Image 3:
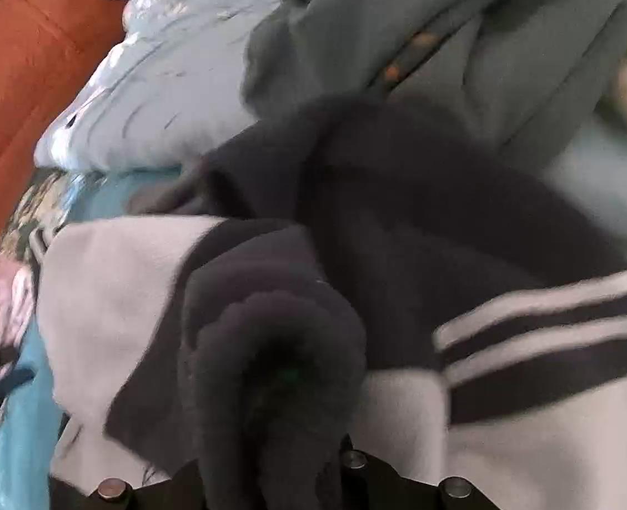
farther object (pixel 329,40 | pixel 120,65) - Pixel 120,65
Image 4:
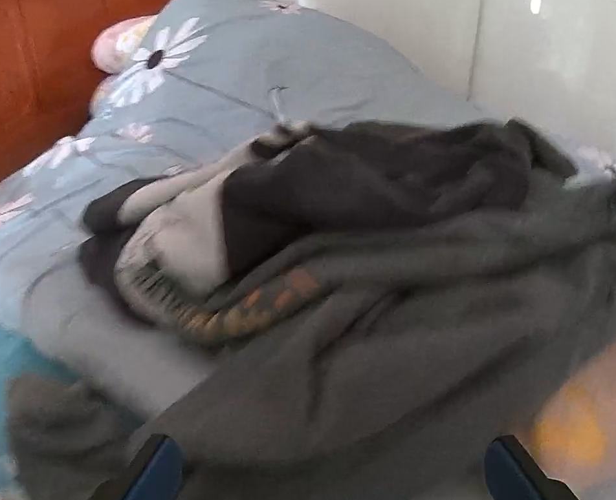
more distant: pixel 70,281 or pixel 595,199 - Pixel 70,281
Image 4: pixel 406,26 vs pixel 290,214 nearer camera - Pixel 290,214
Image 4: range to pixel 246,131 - 0.63 metres
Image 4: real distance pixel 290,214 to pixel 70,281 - 0.27 metres
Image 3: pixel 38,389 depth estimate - 0.27 metres
